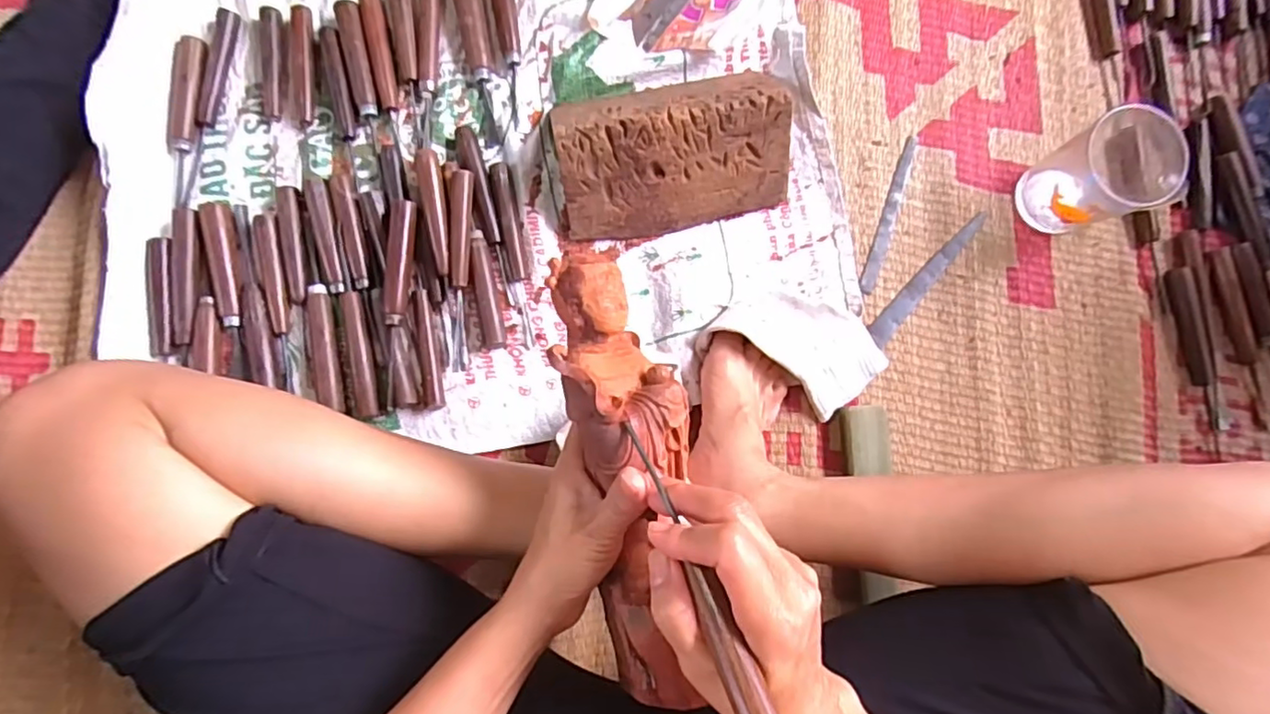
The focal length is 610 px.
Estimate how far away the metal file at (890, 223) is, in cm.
59.9
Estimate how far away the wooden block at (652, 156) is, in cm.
55.2
